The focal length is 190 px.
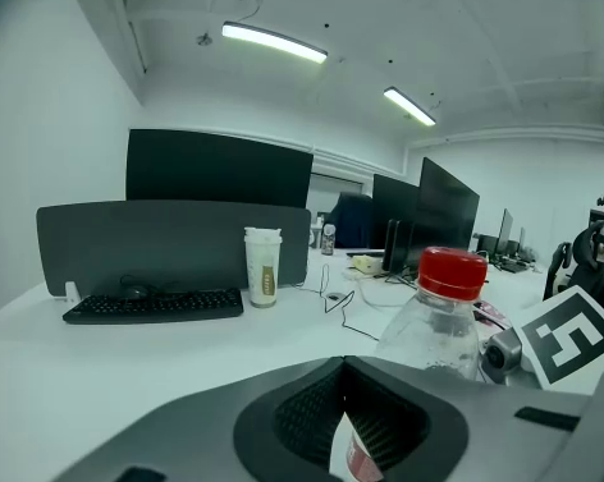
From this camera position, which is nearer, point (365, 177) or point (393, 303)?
point (393, 303)

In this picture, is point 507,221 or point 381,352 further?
point 507,221

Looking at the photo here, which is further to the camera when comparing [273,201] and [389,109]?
[389,109]

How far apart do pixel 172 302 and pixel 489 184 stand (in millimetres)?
4333

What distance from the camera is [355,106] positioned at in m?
3.35

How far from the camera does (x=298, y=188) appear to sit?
711 mm

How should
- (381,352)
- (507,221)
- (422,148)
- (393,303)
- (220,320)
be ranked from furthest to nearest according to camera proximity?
(422,148), (507,221), (393,303), (220,320), (381,352)

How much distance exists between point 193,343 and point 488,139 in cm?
472.3

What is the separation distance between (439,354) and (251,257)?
1.380 feet

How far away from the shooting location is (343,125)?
337.0 cm

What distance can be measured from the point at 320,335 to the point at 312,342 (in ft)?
0.09

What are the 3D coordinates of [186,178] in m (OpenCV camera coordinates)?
(-0.349, -0.192, 0.552)

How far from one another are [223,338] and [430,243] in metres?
0.72

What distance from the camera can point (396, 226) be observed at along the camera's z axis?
750 mm

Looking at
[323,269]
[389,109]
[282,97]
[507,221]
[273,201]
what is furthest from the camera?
[389,109]

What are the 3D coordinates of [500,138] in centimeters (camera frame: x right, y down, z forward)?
(345.6, -205.5, 221.8)

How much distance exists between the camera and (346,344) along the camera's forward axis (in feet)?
1.09

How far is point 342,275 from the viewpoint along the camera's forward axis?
30.25 inches

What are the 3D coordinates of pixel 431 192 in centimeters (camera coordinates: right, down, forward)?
(43.2, -17.9, 56.1)

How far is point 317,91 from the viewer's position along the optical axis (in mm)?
3080

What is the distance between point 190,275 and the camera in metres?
0.48

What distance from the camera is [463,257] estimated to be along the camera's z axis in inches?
2.80

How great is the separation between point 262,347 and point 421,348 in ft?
1.03
